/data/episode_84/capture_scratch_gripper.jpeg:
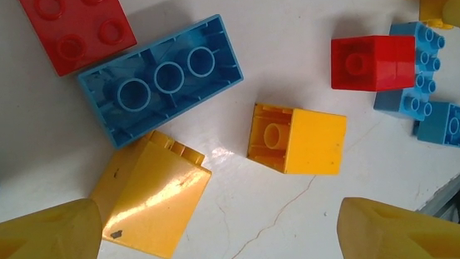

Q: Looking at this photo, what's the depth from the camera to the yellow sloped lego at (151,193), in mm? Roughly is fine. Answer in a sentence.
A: Its depth is about 123 mm.
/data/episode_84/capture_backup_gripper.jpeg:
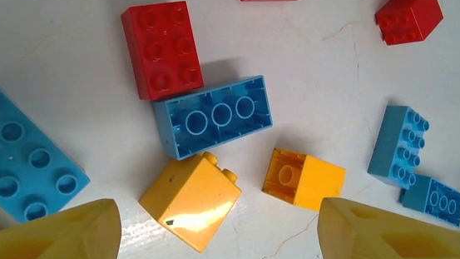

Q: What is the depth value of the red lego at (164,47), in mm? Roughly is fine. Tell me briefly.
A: 166 mm.
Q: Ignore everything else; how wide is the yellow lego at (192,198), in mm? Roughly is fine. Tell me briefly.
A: About 42 mm across.
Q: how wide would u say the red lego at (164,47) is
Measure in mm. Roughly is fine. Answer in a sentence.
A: That'd be about 34 mm.
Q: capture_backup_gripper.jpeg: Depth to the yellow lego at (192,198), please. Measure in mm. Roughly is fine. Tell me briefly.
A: 163 mm, roughly.
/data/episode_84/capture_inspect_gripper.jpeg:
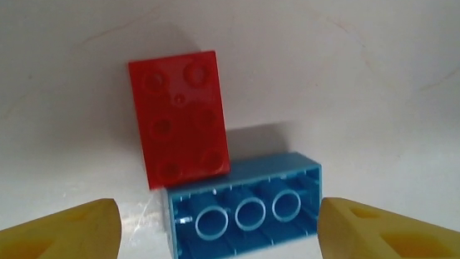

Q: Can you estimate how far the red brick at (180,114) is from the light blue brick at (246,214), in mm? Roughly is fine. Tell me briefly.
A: Around 50 mm, point to point.
